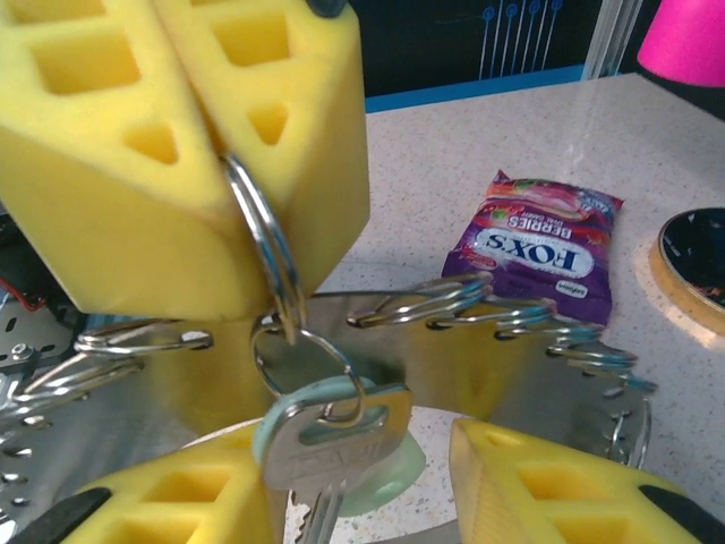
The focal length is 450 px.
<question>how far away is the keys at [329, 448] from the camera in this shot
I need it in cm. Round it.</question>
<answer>The keys at [329, 448] sits about 8 cm away.</answer>
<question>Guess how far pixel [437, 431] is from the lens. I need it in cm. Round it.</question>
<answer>29 cm.</answer>
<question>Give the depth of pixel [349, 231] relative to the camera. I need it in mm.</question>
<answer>That's 62 mm.</answer>
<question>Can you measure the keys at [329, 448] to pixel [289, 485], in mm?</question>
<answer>roughly 11 mm</answer>
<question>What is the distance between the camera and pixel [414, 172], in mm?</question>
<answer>Somewhere near 515 mm.</answer>
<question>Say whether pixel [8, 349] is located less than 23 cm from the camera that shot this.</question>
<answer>nope</answer>
